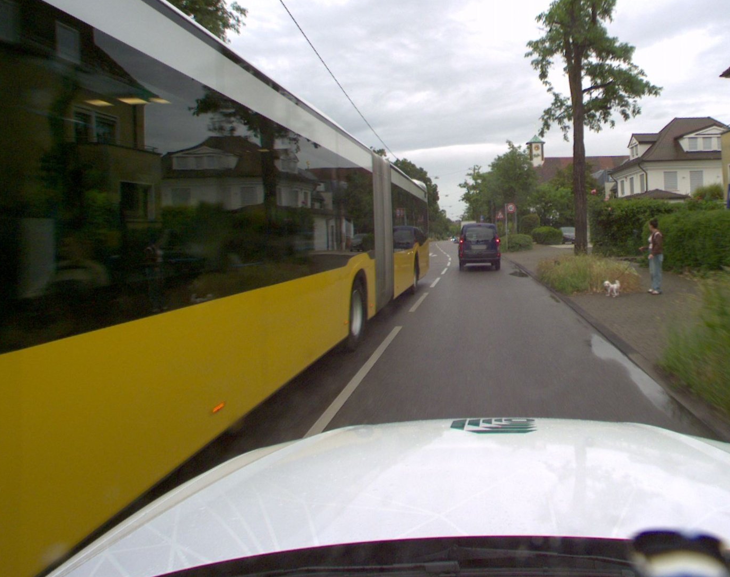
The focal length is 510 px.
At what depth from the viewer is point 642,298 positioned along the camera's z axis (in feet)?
30.0

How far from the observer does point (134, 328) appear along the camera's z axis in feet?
9.16

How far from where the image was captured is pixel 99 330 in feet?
8.46

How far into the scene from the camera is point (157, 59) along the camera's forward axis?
2912 mm

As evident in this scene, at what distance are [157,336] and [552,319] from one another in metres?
6.74

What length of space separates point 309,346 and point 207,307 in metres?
1.88

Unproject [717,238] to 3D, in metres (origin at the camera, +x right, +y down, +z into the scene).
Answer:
(8.40, -1.07, 10.69)

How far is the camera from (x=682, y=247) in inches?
501

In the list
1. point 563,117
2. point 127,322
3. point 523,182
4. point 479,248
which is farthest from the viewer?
point 523,182

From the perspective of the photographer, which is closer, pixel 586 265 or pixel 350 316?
pixel 350 316

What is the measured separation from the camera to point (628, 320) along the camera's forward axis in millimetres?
7412

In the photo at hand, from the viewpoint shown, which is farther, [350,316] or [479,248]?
[479,248]

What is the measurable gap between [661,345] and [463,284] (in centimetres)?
973

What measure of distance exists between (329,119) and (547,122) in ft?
38.1

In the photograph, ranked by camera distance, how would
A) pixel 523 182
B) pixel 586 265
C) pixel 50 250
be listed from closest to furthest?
pixel 50 250
pixel 586 265
pixel 523 182

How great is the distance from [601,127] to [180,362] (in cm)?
1676

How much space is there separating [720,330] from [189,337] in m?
4.13

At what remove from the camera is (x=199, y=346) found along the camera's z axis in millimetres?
3349

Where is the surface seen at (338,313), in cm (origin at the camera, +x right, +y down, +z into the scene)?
(-23, 26, 609)

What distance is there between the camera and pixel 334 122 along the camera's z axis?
20.0 ft

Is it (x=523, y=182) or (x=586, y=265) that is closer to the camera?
(x=586, y=265)

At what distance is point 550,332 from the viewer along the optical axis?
7.23 meters

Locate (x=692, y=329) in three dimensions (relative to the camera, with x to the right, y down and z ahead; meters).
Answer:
(3.14, 0.43, 4.45)
